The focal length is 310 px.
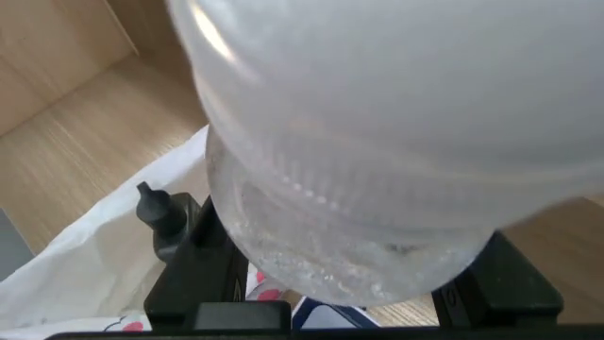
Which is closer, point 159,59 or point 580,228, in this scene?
point 580,228

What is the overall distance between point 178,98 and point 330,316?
424mm

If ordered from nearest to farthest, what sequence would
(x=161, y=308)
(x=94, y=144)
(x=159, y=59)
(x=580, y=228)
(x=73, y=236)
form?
(x=161, y=308), (x=73, y=236), (x=580, y=228), (x=94, y=144), (x=159, y=59)

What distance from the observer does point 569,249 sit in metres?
0.336

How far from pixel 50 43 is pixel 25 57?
41 mm

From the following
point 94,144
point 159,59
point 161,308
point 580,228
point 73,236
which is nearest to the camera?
point 161,308

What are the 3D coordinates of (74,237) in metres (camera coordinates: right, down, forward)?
(-0.198, 0.060, 0.268)

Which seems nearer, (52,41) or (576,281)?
(576,281)

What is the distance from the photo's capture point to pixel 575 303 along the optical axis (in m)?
0.303

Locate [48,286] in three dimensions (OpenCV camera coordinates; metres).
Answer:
(-0.217, 0.102, 0.264)

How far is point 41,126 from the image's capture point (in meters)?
0.505

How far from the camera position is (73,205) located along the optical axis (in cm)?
40.7

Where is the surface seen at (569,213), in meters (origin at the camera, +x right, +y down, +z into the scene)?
(0.318, 0.053, 0.360)

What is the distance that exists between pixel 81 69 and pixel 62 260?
0.425 meters

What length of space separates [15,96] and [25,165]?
0.132m

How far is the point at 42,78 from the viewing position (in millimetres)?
512

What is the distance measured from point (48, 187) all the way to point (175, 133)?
0.183 m

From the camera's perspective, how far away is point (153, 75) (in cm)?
57.6

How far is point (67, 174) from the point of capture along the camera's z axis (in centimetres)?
43.9

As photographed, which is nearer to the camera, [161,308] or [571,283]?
[161,308]

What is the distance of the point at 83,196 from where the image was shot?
413mm

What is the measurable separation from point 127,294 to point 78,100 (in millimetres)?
389

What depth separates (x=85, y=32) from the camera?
0.523 metres
